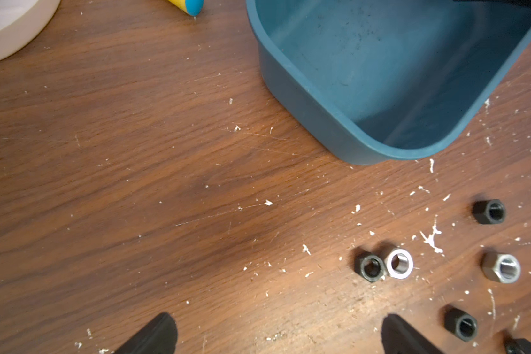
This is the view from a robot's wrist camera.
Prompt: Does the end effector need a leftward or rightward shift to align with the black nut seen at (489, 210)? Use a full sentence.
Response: The black nut seen at (489, 210) is positioned to the gripper's right.

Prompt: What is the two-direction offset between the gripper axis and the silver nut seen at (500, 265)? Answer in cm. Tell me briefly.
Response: Move the gripper 20.7 cm right and 5.4 cm down.

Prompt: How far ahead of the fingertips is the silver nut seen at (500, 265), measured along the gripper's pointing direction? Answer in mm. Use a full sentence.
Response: The silver nut seen at (500, 265) lies ahead of the gripper tips, along the gripper axis, by 88 mm.

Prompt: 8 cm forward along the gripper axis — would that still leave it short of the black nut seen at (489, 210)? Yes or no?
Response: Yes

